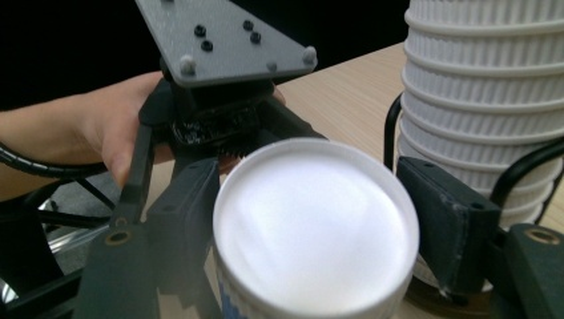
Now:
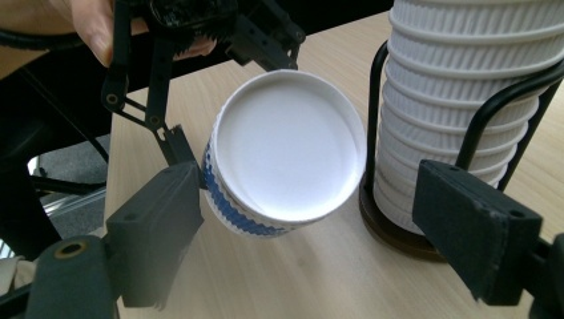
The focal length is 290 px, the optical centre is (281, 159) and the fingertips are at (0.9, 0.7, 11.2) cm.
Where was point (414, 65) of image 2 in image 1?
[430, 128]
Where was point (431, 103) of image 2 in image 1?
[451, 163]
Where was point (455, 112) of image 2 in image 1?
[476, 174]
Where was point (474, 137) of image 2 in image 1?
[499, 202]
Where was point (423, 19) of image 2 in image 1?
[438, 86]
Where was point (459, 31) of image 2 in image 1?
[476, 100]
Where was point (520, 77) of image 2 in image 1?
[542, 143]
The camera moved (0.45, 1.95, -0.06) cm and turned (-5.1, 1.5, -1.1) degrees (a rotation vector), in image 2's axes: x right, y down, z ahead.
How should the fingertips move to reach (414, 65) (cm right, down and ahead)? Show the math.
Match in image 1: (430, 128)
Lens distortion: small
Without the rotation = (430, 128) rotated by (5.1, -1.5, 1.1) degrees = (423, 105)
Parallax in y = 105 − 65 = 40 px
Pixels from centre = 105 − 159 = -54 px
Depth = (focal length × move down − pixels from centre × move ahead) / parallax = (290 × 1.95 − (-54) × (-0.06)) / 40 = (565.5 − 3.24) / 40 = 562.26 / 40 = 14.1 cm
Right of the camera = (x − centre x) × depth / focal length = (414 − 281) × 14.1 / 290 = 6.5 cm
Down from the camera = (y − centre y) × depth / focal length = (65 − 159) × 14.1 / 290 = -4.6 cm
From the fingertips = (right, down, depth) − fingertips = (6.5, -4.6, 14.1) − (0.9, 0.7, 11.2) = (5.6, -5.3, 2.9) cm
Would the fingertips close on that exact spot? no
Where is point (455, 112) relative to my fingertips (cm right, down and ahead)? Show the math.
Match in image 1: (476, 174)
Lens distortion: small
Without the rotation = (476, 174) rotated by (5.1, -1.5, 1.1) degrees = (465, 152)
Parallax in y = 152 − 112 = 40 px
Pixels from centre = 152 − 159 = -7 px
Depth = (focal length × move down − pixels from centre × move ahead) / parallax = (290 × 1.95 − (-7) × (-0.06)) / 40 = (565.5 − 0.42) / 40 = 565.08 / 40 = 14.1 cm
Right of the camera = (x − centre x) × depth / focal length = (455 − 281) × 14.1 / 290 = 8.5 cm
Down from the camera = (y − centre y) × depth / focal length = (112 − 159) × 14.1 / 290 = -2.3 cm
From the fingertips = (right, down, depth) − fingertips = (8.5, -2.3, 14.1) − (0.9, 0.7, 11.2) = (7.6, -3.0, 2.9) cm
Would the fingertips close on that exact spot? no
